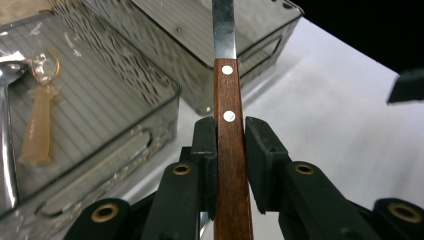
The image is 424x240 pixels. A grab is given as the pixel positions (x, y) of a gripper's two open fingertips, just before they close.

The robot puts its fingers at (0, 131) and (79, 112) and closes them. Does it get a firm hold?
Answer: Yes

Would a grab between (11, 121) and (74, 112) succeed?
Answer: Yes

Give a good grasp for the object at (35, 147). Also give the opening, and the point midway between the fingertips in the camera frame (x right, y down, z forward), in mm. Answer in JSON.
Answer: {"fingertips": [[21, 123], [66, 118]], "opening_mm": 38, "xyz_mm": [-161, 0, 207]}

